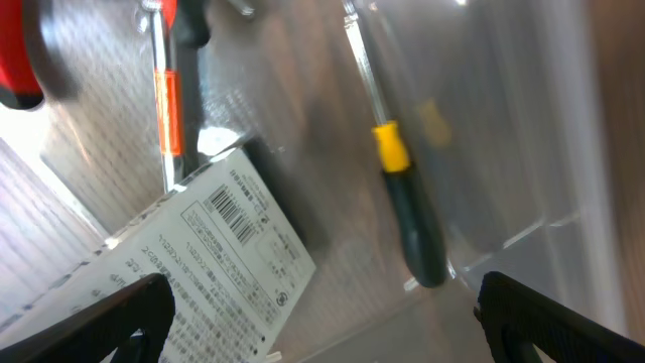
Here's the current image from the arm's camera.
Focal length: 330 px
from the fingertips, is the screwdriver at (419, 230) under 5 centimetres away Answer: No.
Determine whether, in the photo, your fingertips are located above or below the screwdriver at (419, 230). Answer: Below.
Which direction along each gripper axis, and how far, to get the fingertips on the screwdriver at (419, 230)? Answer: 5.8 centimetres to the right, then 3.5 centimetres down, then 9.0 centimetres forward.
